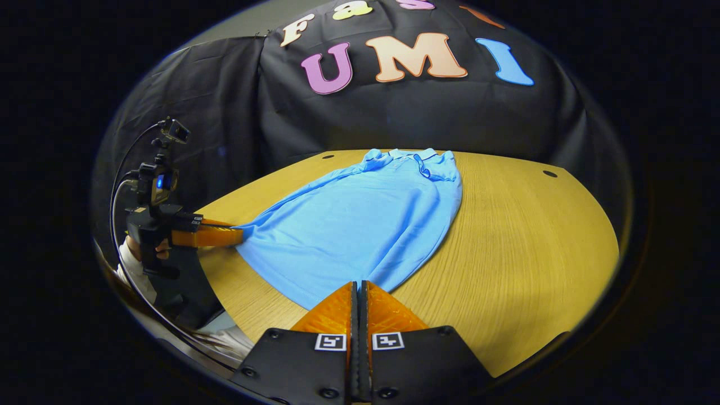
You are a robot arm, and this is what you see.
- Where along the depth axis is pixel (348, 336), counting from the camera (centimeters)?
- 7.0 cm
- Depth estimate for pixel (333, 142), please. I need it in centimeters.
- 81.0 cm
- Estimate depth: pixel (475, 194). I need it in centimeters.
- 30.1 cm
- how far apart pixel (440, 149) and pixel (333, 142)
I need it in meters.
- 0.489 m
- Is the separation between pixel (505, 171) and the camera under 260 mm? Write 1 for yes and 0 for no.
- 0
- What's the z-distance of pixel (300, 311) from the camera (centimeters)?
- 14.4 cm
